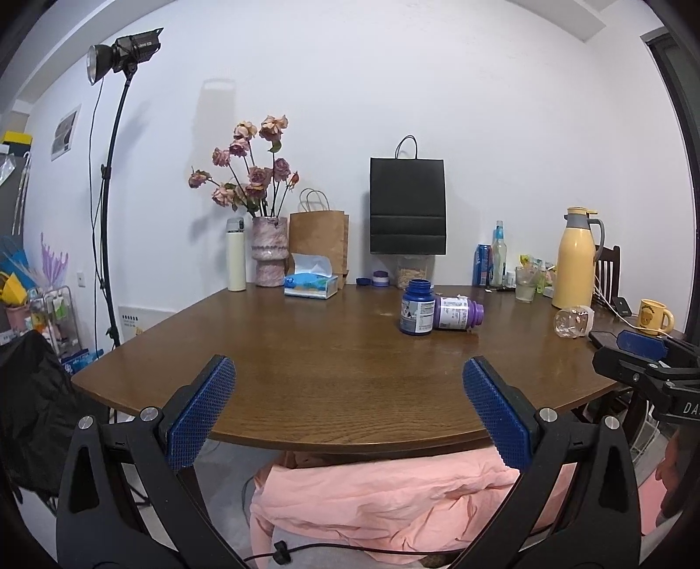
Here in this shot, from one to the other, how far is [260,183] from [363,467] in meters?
0.760

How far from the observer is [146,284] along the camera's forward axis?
977mm

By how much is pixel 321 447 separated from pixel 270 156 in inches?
38.09

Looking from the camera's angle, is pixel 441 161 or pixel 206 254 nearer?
pixel 441 161

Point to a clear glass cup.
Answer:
[573,322]

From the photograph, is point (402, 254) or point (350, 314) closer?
point (350, 314)

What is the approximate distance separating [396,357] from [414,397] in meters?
0.109

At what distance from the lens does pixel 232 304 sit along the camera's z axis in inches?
25.61

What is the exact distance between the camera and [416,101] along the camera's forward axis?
0.869 m

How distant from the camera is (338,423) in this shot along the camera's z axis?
0.241 metres

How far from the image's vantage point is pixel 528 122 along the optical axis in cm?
86.1

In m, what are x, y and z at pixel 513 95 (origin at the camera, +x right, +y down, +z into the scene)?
(0.748, -0.829, 0.841)

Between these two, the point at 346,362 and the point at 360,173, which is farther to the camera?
the point at 360,173

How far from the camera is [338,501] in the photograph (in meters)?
0.191

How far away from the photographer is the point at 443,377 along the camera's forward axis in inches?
12.97

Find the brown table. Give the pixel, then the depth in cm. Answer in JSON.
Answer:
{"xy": [306, 349], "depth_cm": 41.4}

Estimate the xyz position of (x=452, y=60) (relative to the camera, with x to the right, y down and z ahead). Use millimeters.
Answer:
(451, -949, 821)

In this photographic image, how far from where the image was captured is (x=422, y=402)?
276 mm

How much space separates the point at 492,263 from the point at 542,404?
823 millimetres
